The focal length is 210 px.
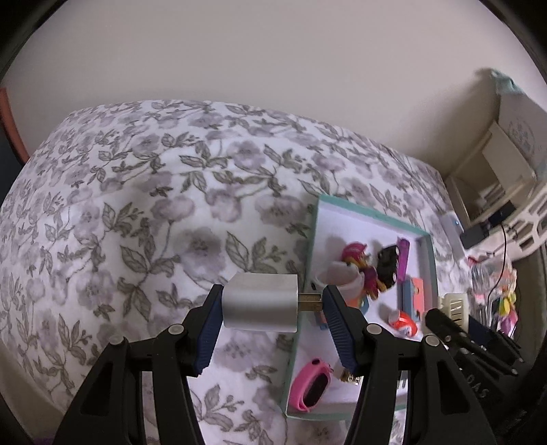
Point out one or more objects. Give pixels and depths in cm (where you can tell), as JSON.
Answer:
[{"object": "teal-rimmed tray", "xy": [318, 219]}, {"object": "cream hair clip", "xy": [453, 304]}, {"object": "white charger plug", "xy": [261, 302], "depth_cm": 10.7}, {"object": "floral bedspread", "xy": [136, 223], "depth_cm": 25.5}]

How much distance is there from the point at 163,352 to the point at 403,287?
317 mm

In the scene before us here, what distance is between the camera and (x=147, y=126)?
35.6 centimetres

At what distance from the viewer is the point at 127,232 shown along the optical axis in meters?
0.25

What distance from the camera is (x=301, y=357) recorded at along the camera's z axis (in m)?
0.21

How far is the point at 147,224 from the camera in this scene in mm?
258

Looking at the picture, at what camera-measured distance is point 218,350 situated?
0.672 ft

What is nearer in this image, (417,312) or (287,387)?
(287,387)

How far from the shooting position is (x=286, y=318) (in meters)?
0.11

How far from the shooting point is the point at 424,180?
0.44m

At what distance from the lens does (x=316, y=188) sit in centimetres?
33.8

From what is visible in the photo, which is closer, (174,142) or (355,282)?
(355,282)

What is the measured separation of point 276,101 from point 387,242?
391 millimetres

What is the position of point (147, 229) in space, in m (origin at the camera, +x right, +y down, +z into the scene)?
(-0.173, -0.007, 0.254)

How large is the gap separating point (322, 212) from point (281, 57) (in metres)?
0.35

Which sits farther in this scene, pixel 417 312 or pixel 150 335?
pixel 417 312

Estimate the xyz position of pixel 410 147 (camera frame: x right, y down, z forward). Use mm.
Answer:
(391, -248, 463)

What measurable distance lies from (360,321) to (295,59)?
48.6 cm
